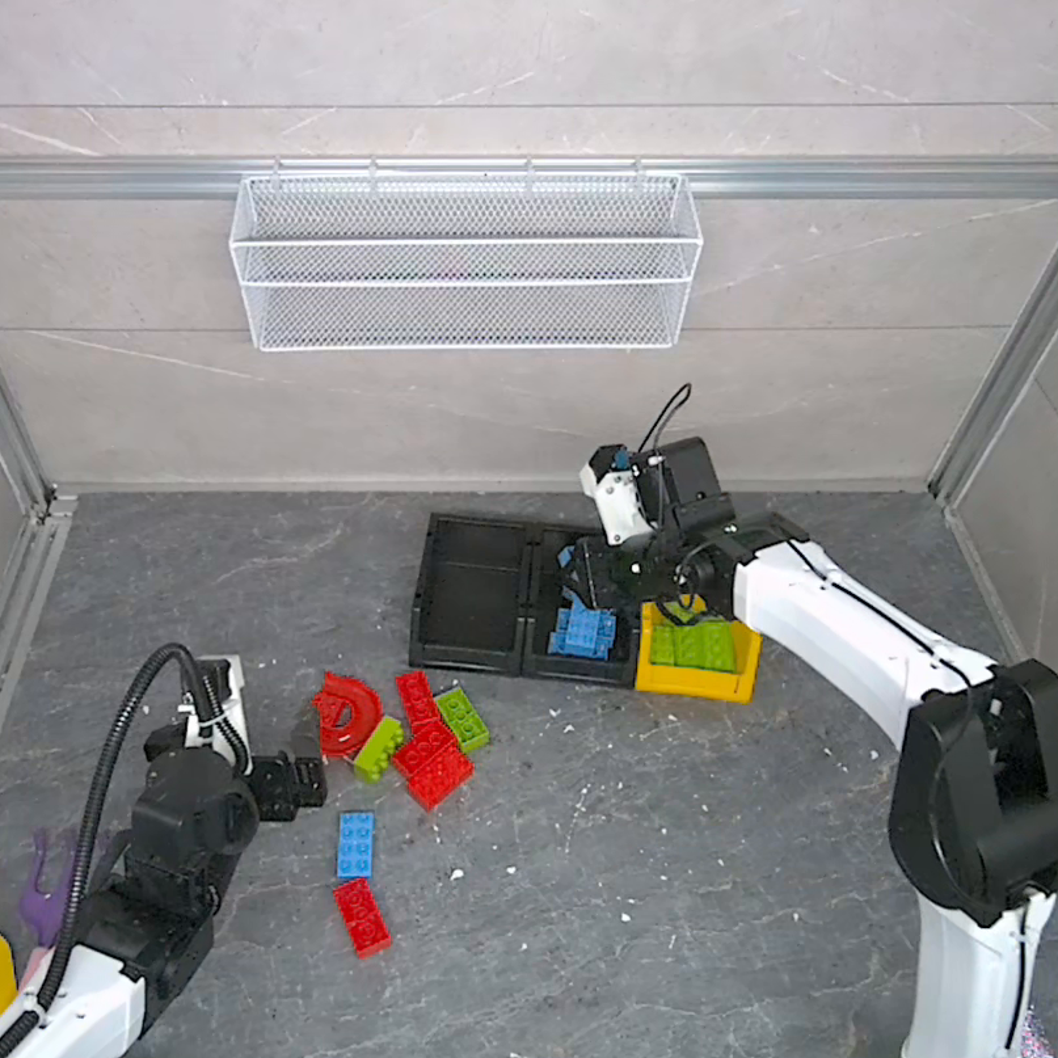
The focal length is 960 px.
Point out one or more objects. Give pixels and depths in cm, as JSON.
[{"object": "red lego brick", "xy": [363, 918], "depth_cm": 86.8}, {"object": "green lego", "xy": [471, 732], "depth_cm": 99.0}, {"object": "green lego beside arch", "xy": [384, 741], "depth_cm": 97.0}, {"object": "blue lego", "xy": [358, 833], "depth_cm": 91.6}]
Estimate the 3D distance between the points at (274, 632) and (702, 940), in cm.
55.3
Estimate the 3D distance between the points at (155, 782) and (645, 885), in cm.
49.5
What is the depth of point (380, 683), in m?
1.048
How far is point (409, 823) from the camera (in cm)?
94.4
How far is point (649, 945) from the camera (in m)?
0.867
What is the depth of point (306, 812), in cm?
95.1
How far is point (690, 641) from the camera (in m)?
1.052
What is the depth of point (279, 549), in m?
1.176
